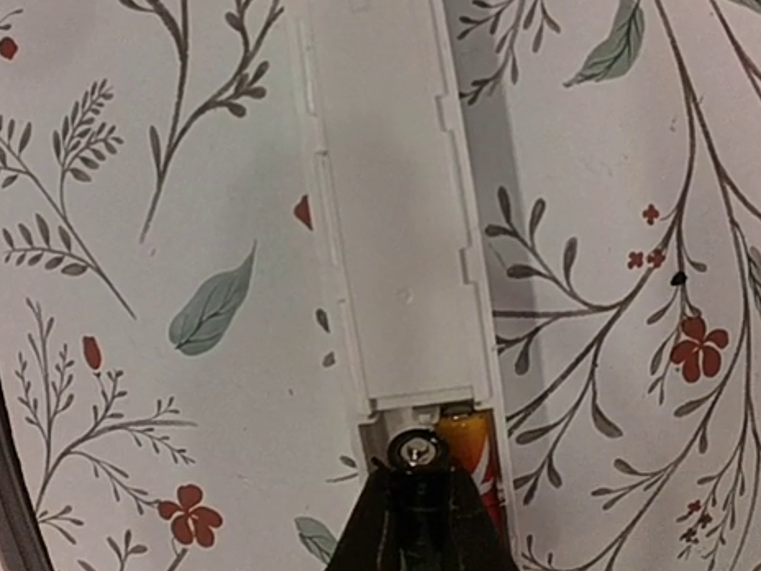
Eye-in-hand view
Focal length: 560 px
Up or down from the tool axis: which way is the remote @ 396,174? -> up
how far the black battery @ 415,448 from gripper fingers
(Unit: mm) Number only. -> 11
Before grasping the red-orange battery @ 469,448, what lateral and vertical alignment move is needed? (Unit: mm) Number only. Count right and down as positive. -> [+9, -7]
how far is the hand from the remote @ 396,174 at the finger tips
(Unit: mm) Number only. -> 57
